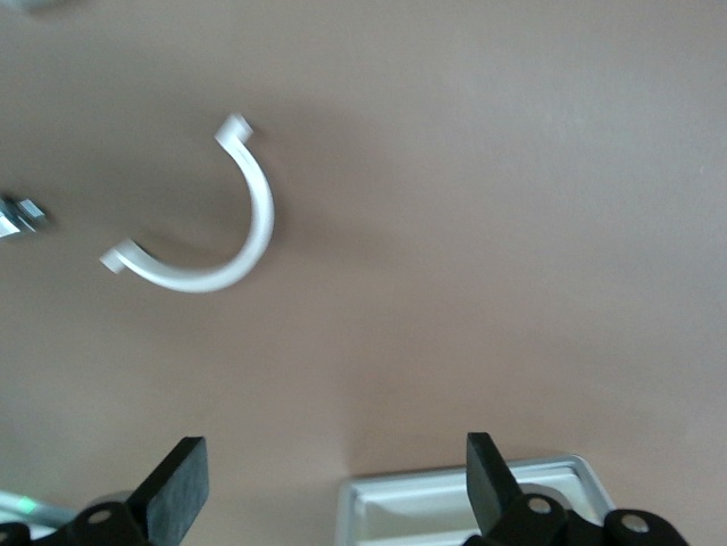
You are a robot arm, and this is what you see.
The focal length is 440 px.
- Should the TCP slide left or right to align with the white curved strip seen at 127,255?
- Left.
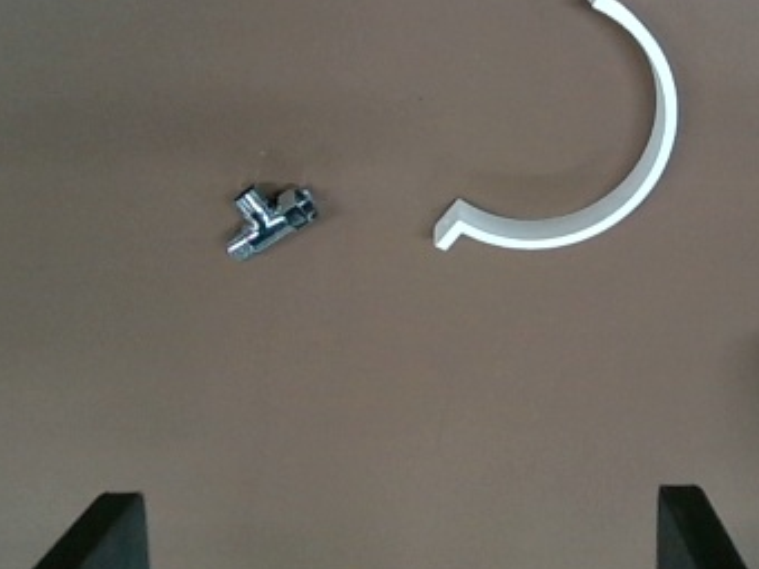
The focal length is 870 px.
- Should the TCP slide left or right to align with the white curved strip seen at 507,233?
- Right.
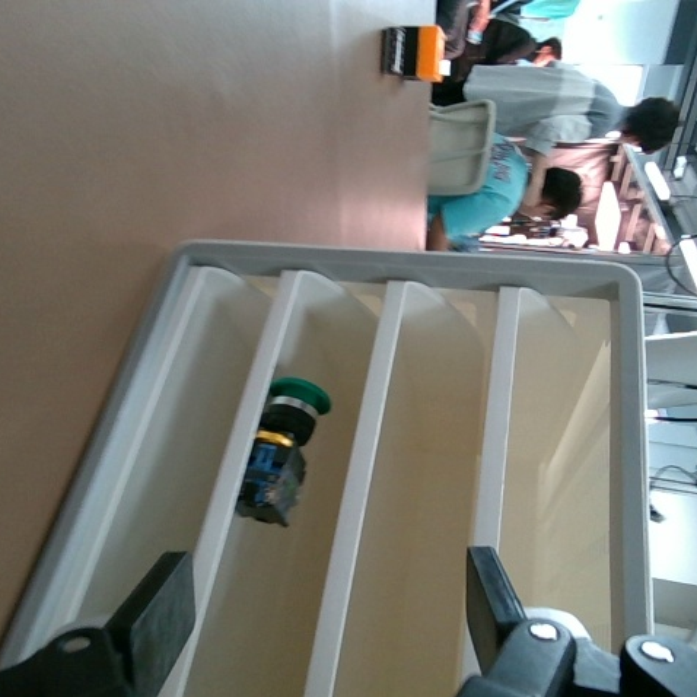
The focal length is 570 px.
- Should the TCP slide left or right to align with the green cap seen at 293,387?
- Left.
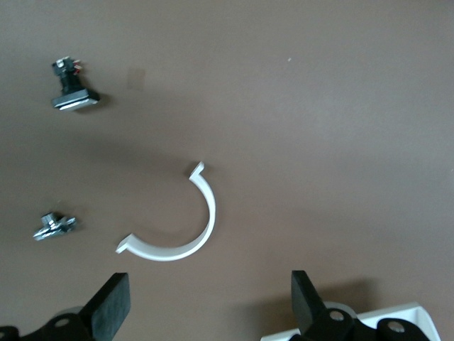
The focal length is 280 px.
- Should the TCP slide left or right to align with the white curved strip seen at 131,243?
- Left.
